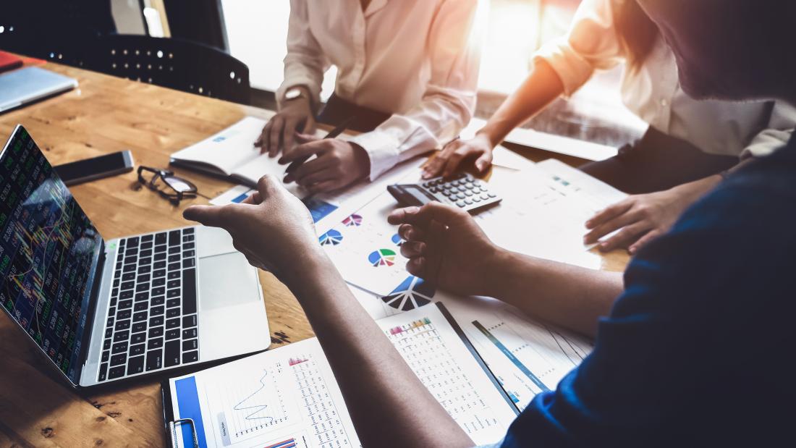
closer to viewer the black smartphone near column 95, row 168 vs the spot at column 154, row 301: The spot at column 154, row 301
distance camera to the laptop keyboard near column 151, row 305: 67 centimetres
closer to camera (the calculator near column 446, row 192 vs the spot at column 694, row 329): The spot at column 694, row 329
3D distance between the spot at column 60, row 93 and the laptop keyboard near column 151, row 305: 81 centimetres
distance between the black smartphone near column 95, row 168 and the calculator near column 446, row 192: 60 centimetres
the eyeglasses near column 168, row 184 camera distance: 90 centimetres
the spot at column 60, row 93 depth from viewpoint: 122 centimetres
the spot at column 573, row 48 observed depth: 112 centimetres
